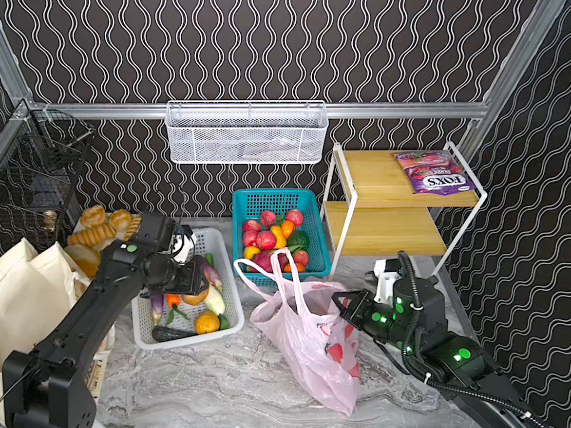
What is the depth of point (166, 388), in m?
0.878
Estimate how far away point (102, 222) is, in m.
1.175
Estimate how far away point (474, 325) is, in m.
1.032
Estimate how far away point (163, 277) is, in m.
0.688
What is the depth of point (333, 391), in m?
0.787
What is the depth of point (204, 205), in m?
1.232
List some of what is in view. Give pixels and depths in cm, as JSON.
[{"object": "striped long bread back", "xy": [89, 236], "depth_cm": 113.2}, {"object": "white wooden two-tier shelf", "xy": [378, 202], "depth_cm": 80.5}, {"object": "twisted bun", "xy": [91, 215], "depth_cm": 118.1}, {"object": "purple Fox's candy bag", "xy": [437, 171], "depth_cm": 82.2}, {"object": "green round fruit", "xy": [297, 239], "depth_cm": 109.5}]
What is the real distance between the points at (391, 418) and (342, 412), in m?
0.120
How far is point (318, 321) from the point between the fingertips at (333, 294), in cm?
7.1
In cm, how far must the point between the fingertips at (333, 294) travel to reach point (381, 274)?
10.8
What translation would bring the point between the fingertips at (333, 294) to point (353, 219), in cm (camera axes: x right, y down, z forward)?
7.1, -16.1, 9.1
